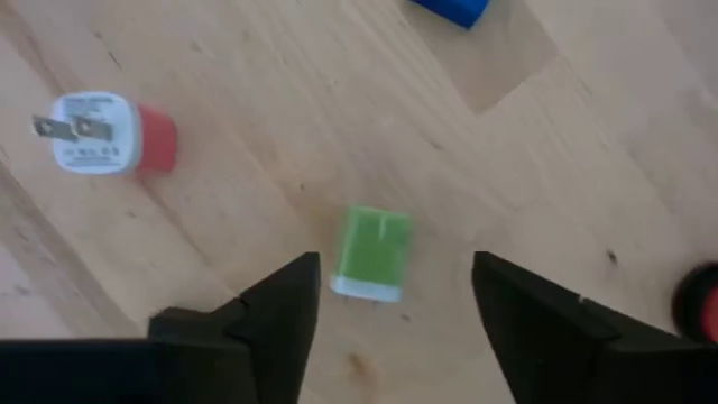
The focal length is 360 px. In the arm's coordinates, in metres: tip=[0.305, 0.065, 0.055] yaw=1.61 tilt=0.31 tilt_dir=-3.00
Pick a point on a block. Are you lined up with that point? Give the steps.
Block: at (367, 278)
Where the gripper would land: (390, 244)
Offset right in the image: about -0.009 m
Offset up in the image: about -0.014 m
Image right, in the arm's axes = (cos(yaw), sin(yaw)) = (cos(1.61), sin(1.61)) = (-0.039, 0.999)
Image up, in the arm's axes = (-sin(yaw), cos(yaw)) = (-0.999, -0.039)
Move = offset right * image right + offset up * image up = -0.009 * (-0.039, 0.999) + (-0.014) * (-0.999, -0.039) = (0.014, -0.008) m
New position = tip + move = (0.305, 0.065) + (0.014, -0.008) = (0.319, 0.057) m
Distance to move = sqrt(0.014^2 + (-0.008)^2) = 0.016 m
Lined up (within 0.02 m)? 0.016 < 0.02, so yes
